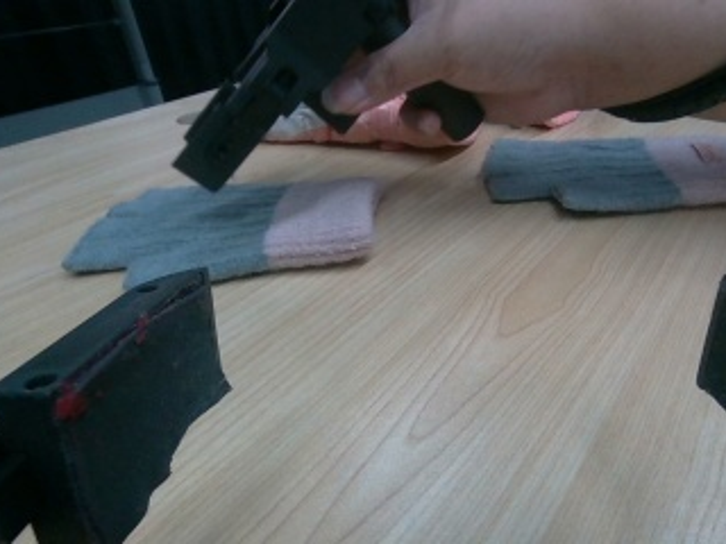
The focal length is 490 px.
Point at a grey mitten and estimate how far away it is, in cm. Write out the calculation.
Pixel: (248, 230)
Endpoints: (78, 242), (373, 221)
Size in the image = √((373 − 78)² + (242 − 221)²) = 296 px
Real size ≈ 15.7 cm
Distance from the camera = focal length × real size / size in the image = 490 × 15.7 / 296 = 26.0 cm
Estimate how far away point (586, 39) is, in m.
0.22
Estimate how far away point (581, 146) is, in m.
0.32
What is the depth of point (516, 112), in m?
0.26
